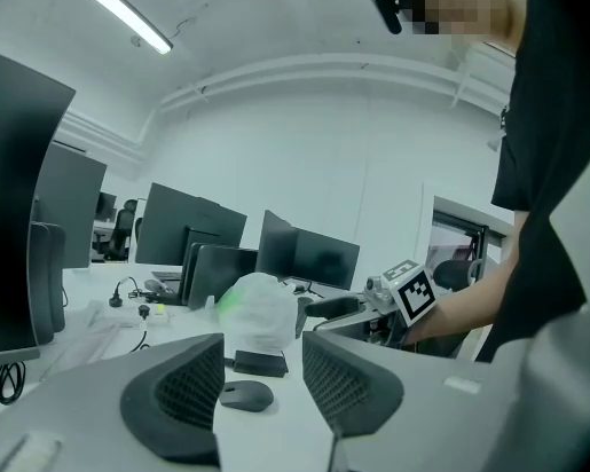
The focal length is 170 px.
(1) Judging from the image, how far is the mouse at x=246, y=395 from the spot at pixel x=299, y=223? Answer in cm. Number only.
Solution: 137.9
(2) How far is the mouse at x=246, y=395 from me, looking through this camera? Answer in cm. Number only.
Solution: 23.4
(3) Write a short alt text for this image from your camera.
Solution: A robot gripper's view of a cluttered white office desk with a person standing at the right.
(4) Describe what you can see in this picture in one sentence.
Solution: Past my two dark, textured gripper fingers is a white desk in an office with several monitors, cables and a crumpled translucent plastic bag, while a person in a dark T-shirt stands on the right beside a device bearing black-and-white square markers.
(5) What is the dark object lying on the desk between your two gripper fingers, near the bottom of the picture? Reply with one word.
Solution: Mouse
